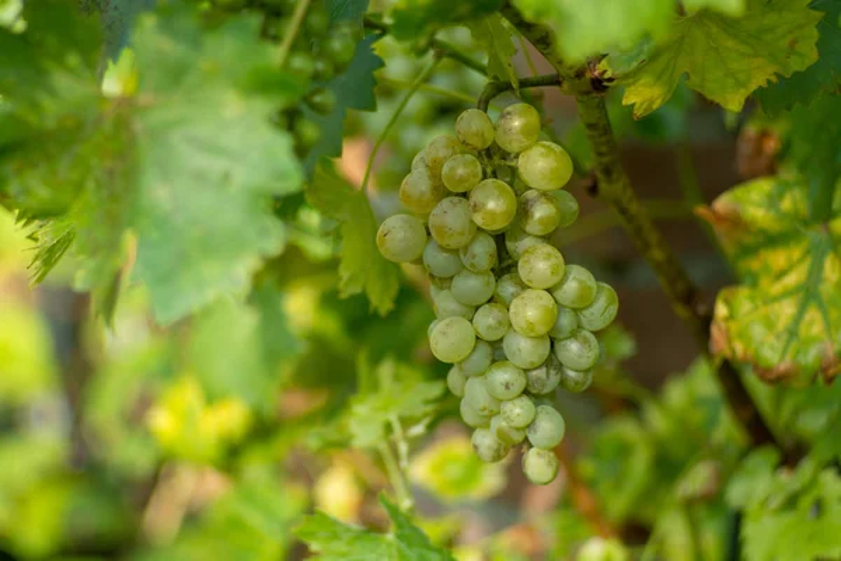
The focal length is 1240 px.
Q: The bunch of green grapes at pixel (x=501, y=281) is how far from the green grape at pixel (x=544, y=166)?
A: ~2 inches
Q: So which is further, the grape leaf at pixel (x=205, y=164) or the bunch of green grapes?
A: My answer is the bunch of green grapes.
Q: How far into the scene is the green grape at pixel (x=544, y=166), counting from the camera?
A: 16 inches or so.
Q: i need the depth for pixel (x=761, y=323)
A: It's 20 inches away.
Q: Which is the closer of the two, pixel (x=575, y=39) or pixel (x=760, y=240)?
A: The nearer one is pixel (x=575, y=39).
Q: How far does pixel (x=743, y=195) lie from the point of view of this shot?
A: Somewhere near 21 inches.
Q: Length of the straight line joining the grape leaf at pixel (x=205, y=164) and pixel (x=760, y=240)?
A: About 11 inches apart.
